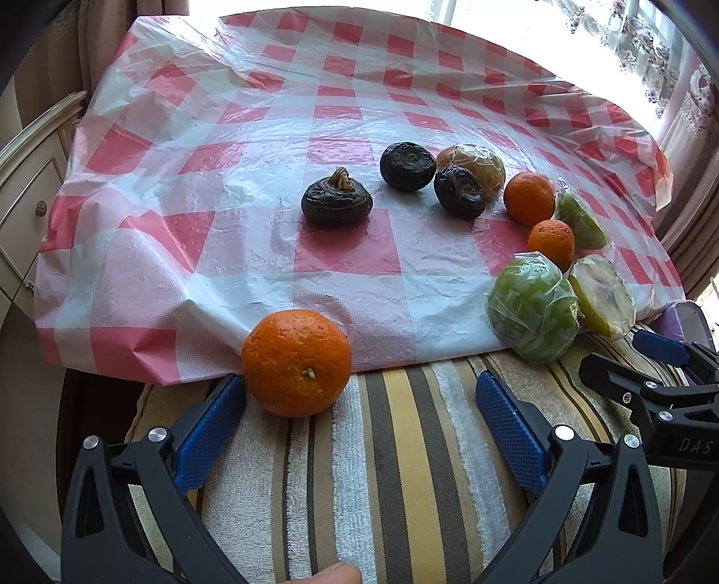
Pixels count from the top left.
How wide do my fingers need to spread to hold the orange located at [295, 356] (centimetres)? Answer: 3.8 centimetres.
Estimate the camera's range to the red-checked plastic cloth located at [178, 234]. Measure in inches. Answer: 5.7 inches.
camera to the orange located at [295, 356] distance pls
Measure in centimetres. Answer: 8.7 centimetres.
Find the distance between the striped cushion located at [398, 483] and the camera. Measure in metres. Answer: 0.084 metres.
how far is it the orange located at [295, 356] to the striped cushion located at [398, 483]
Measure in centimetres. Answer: 6.0 centimetres.
